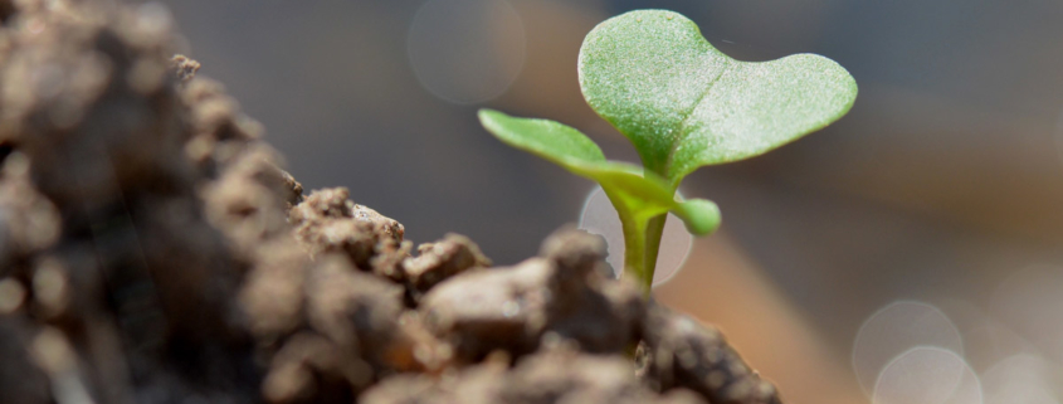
Operator: i need the depth for the green sprout at column 676, row 120
(Unit: cm) Digits only.
Robot: 6.3
Operator: Determine the distance from the plant stem at column 653, row 247 to the green sprout at column 676, row 120. (Unit: cm) Digits only.
Robot: 0.9
